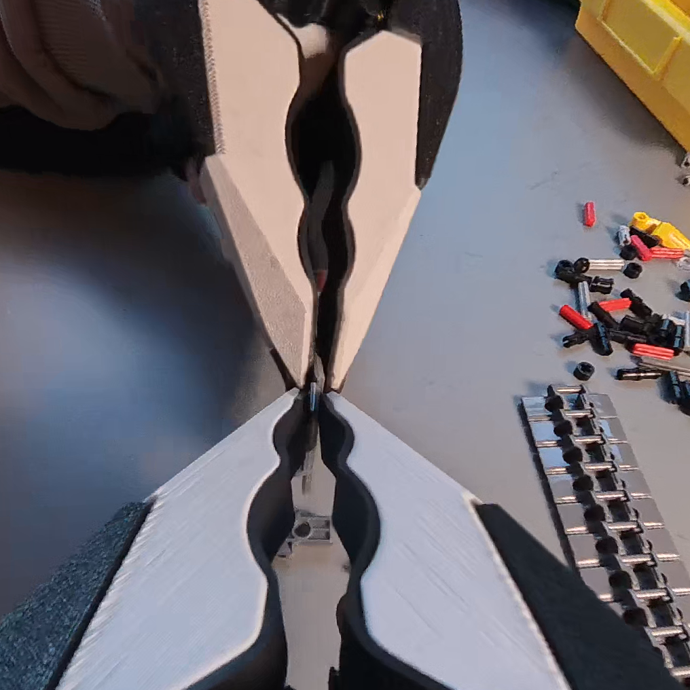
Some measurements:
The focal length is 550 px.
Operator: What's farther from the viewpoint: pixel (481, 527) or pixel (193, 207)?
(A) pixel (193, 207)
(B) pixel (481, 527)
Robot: A
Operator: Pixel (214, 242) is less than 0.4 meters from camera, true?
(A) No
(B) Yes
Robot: B
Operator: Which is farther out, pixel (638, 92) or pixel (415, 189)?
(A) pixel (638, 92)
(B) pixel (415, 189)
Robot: A
